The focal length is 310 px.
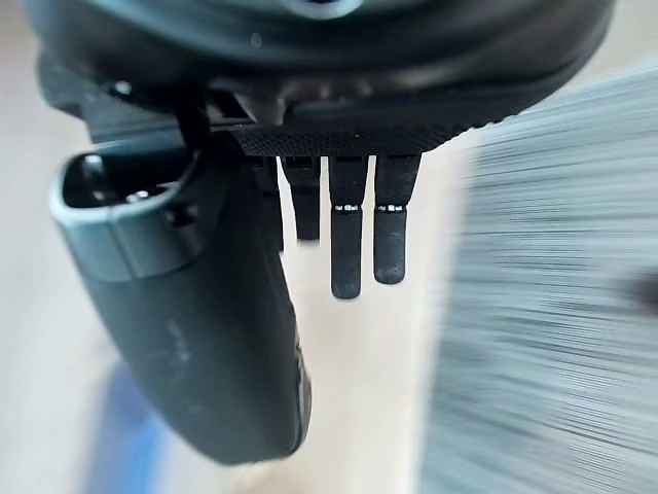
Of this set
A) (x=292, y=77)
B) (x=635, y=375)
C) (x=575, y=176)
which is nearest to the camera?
(x=292, y=77)

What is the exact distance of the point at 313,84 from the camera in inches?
1.99

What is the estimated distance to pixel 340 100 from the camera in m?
0.055

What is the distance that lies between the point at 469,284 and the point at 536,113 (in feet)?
1.137

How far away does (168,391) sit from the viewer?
0.198 feet

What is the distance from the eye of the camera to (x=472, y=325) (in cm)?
60.1

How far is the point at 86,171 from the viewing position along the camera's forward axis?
51 mm

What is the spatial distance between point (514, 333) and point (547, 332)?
5.0cm

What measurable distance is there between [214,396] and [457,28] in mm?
76

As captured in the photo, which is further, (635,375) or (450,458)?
(450,458)

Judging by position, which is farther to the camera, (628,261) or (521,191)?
(521,191)

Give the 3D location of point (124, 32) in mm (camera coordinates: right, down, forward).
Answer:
(-28, -29, 41)

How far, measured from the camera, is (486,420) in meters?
0.564

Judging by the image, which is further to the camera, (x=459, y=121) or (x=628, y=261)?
(x=628, y=261)

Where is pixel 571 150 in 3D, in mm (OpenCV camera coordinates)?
(413, -176, 543)

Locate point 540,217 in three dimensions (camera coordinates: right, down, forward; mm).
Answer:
(369, -60, 560)

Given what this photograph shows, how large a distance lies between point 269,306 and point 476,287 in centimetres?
61.7

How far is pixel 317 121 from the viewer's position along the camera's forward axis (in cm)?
6.2

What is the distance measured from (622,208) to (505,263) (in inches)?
7.41

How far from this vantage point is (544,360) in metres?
0.520

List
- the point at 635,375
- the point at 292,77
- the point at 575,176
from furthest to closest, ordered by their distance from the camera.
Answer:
the point at 575,176 → the point at 635,375 → the point at 292,77

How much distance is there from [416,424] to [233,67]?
708 mm

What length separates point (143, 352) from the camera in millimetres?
55
